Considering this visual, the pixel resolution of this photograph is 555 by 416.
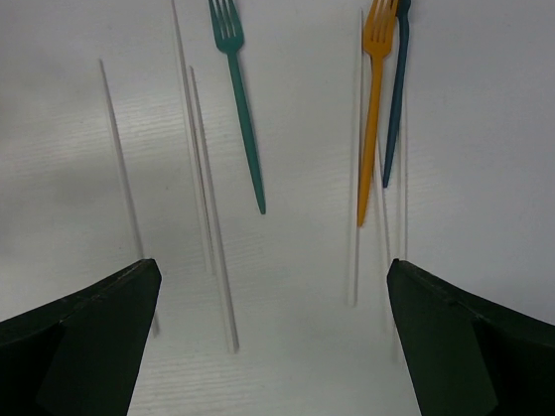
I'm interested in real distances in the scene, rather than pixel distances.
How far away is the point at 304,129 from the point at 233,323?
16.4 centimetres

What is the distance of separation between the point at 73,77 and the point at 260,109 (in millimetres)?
159

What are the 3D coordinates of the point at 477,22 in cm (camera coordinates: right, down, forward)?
(15.3, -14.2, 30.2)

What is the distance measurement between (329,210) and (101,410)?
231 millimetres

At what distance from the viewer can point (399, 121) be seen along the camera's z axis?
304 millimetres

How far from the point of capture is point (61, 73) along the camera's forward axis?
0.322 metres

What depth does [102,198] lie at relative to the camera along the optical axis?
1.047 ft

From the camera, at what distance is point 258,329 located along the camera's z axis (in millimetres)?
311

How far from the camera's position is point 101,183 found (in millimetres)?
319

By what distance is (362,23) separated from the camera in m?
0.307

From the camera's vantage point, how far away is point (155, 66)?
31.7 centimetres

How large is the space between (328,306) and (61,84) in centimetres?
28.5

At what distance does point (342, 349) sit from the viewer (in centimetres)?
30.7

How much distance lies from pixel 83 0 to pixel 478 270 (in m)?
0.386

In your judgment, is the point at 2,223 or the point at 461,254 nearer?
the point at 461,254

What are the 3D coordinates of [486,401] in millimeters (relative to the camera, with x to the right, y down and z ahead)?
(43, 40, 79)

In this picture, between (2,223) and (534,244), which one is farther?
(2,223)

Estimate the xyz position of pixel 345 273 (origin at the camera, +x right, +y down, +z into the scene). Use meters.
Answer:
(0.053, 0.052, 0.307)

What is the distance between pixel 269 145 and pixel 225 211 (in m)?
0.063

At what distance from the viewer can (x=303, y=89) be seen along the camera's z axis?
31.0 centimetres
